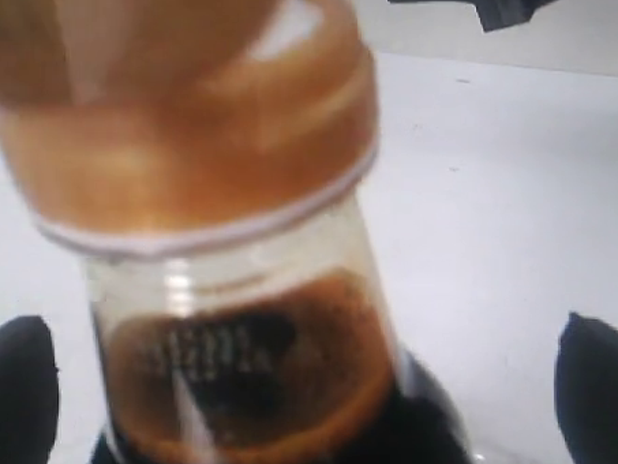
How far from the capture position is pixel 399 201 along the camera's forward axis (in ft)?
1.545

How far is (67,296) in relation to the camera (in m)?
0.419

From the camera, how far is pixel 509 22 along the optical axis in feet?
1.051

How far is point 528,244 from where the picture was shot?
41.6 cm

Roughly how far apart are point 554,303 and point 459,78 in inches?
12.71

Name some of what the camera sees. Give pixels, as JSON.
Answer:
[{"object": "bottle", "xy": [277, 431]}]

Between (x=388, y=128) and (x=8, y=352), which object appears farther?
(x=388, y=128)

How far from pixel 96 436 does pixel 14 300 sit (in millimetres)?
134

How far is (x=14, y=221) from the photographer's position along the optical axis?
0.495 meters

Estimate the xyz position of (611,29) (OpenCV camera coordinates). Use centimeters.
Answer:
(31.1, -20.9, 68.7)

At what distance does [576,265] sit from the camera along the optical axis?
1.301 feet

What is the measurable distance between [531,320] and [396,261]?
0.289ft

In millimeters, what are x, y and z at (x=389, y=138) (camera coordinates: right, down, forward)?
(66, -77, 550)

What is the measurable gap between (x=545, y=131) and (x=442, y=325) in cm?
23.8

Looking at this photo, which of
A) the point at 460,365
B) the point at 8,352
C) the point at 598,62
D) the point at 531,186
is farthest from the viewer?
the point at 598,62

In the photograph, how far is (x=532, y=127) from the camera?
21.22 inches

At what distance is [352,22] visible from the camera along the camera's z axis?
0.804 metres

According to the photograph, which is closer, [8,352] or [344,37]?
[8,352]
